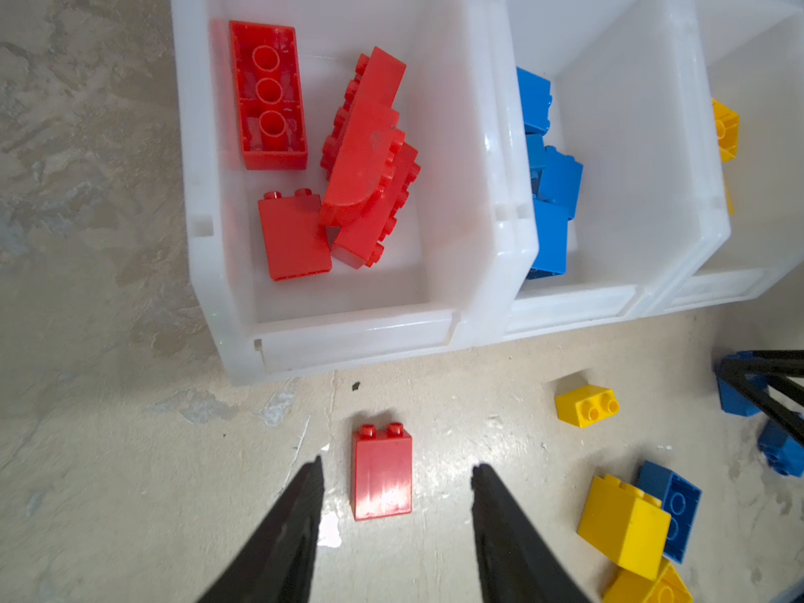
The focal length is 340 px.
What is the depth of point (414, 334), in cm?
16.5
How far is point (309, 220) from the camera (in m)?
0.176
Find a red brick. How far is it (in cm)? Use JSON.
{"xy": [381, 485], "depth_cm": 17.9}
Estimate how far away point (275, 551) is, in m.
0.066
